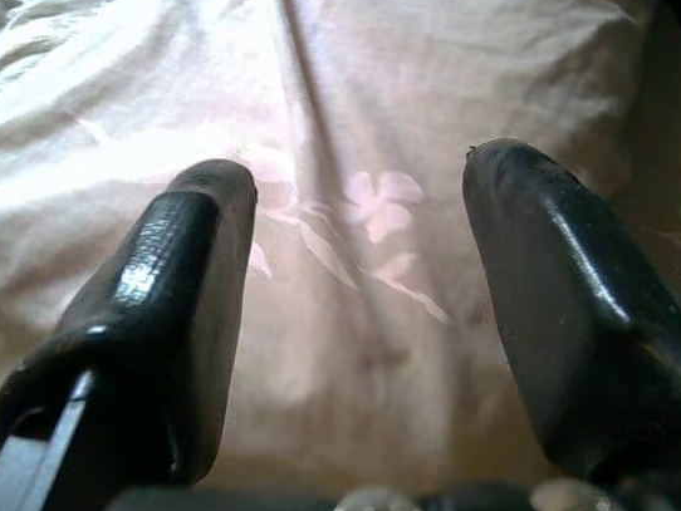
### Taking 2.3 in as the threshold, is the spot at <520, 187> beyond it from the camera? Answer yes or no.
yes

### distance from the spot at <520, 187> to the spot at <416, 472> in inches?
4.5 in

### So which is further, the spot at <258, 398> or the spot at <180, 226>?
the spot at <258, 398>

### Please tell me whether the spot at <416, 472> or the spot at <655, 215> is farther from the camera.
the spot at <655, 215>

